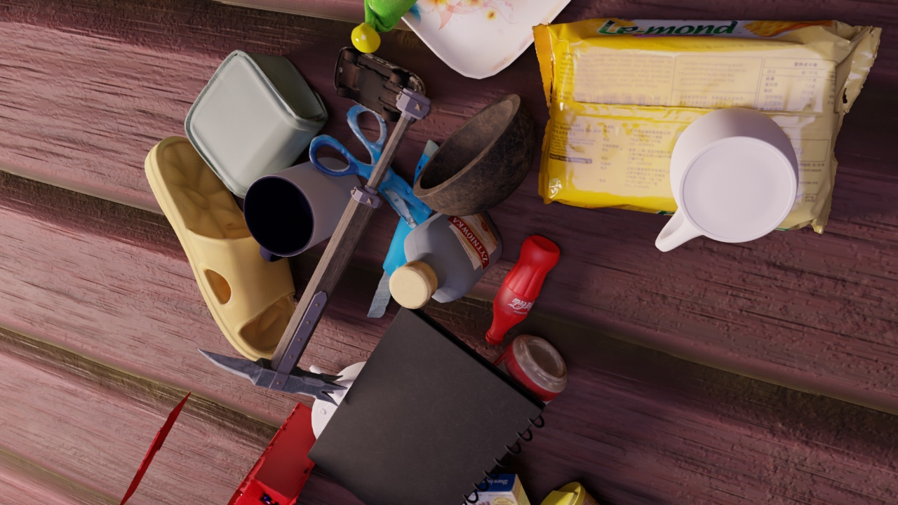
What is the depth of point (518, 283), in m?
0.604
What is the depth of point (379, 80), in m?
0.587
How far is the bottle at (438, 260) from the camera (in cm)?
56.6
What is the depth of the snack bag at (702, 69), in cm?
50.8
